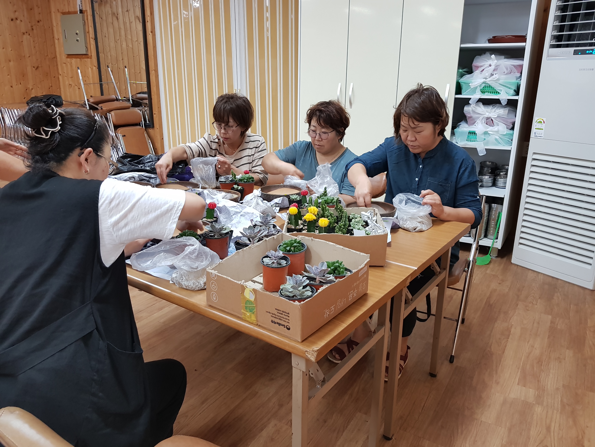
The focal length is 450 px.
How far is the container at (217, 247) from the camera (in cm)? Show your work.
Edges: (205, 237), (227, 255)
Actual span ≈ 9.6 cm
Span in the image = sqrt((227 - 205)^2 + (255 - 237)^2) = 28 px
Distance from the camera = focal length * actual span / span in the image = 450 * 9.6 / 28 = 154.3 cm
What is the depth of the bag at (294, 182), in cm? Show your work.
Edges: (284, 178), (306, 185)
Actual span ≈ 12.5 cm
Span in the image = sqrt((306 - 284)^2 + (185 - 178)^2) = 23 px
Distance from the camera = focal length * actual span / span in the image = 450 * 12.5 / 23 = 244.6 cm
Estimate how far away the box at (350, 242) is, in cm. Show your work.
Edges: (294, 232), (382, 266)
Actual span ≈ 33.9 cm
Span in the image = sqrt((382 - 294)^2 + (266 - 232)^2) = 94 px
Distance from the camera = focal length * actual span / span in the image = 450 * 33.9 / 94 = 162.3 cm
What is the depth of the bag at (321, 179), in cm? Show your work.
Edges: (328, 163), (328, 195)
Actual span ≈ 16.4 cm
Span in the image = 195 - 163 = 32 px
Distance from the camera = focal length * actual span / span in the image = 450 * 16.4 / 32 = 230.6 cm
